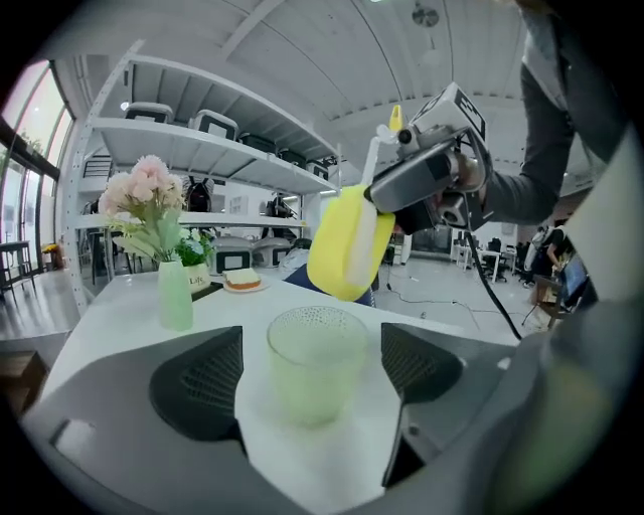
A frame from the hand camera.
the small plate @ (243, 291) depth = 40.0 centimeters
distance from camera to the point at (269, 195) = 437.2 centimeters
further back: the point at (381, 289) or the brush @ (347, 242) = The point at (381, 289)
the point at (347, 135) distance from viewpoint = 244.8 centimeters
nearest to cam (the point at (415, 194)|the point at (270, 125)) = The point at (415, 194)
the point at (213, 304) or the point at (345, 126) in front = The point at (213, 304)
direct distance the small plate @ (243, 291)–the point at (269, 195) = 463.1 centimeters
